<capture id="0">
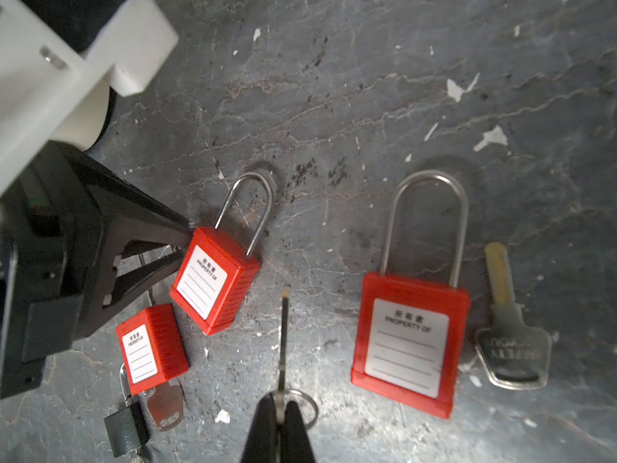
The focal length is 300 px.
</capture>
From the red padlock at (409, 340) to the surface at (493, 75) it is 10.4 centimetres.
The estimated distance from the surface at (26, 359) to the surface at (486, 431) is 17.6 centimetres.
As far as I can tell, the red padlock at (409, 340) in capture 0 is 12.2 centimetres from the camera.
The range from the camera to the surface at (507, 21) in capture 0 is 12.9 centimetres.
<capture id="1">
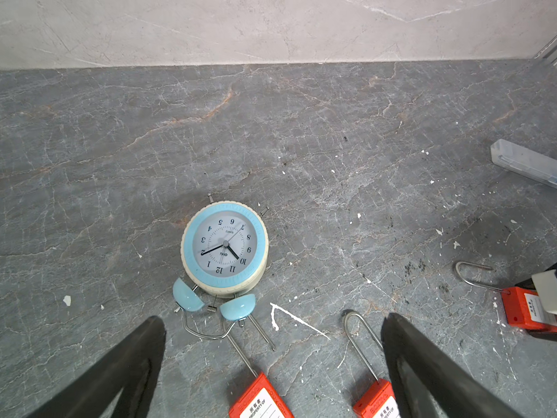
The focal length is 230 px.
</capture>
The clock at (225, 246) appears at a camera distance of 22.3 centimetres.
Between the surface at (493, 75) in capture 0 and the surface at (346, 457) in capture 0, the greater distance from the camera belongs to the surface at (346, 457) in capture 0.
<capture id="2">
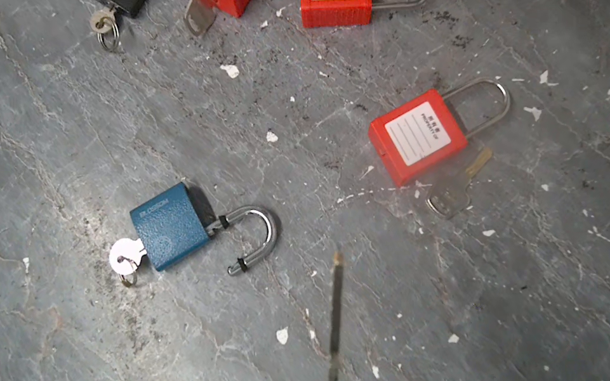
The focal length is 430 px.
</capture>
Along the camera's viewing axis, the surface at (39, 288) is 26.2 centimetres out.
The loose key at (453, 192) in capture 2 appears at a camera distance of 25.6 centimetres.
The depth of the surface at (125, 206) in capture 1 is 27.3 centimetres.
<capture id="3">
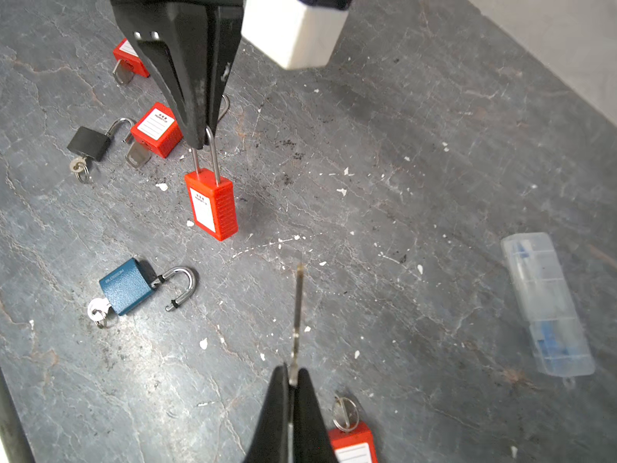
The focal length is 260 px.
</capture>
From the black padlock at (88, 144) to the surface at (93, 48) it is 14.5 centimetres.
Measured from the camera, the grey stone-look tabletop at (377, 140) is 32.1 centimetres away.
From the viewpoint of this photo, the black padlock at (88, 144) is 26.6 centimetres away.
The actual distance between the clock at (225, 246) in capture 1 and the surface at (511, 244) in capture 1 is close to 38.5 centimetres.
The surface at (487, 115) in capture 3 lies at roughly 35.0 centimetres from the camera.
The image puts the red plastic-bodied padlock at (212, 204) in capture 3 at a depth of 19.3 centimetres.
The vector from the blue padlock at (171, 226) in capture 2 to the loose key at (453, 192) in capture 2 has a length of 16.7 centimetres.
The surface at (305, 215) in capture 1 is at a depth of 30.2 centimetres.
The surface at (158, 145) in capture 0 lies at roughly 20.9 centimetres from the camera.
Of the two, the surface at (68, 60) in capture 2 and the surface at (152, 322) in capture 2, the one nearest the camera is the surface at (152, 322) in capture 2.
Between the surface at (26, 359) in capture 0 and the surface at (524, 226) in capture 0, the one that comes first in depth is the surface at (26, 359) in capture 0.
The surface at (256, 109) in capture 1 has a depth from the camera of 36.2 centimetres.
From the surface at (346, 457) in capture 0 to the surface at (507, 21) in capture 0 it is 19.3 centimetres.
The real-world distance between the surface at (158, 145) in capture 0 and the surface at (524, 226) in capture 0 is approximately 21.4 centimetres.
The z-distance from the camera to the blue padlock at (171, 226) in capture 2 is 25.0 centimetres.
